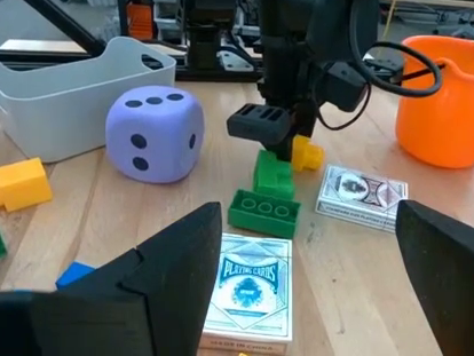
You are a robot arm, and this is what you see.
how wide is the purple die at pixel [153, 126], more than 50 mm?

yes

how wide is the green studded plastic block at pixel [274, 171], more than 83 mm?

no

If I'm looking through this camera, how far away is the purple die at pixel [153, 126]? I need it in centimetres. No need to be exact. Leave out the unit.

35

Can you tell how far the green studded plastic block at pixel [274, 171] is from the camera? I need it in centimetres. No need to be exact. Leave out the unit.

38

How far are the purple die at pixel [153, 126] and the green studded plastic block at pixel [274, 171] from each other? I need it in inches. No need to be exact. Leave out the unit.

5

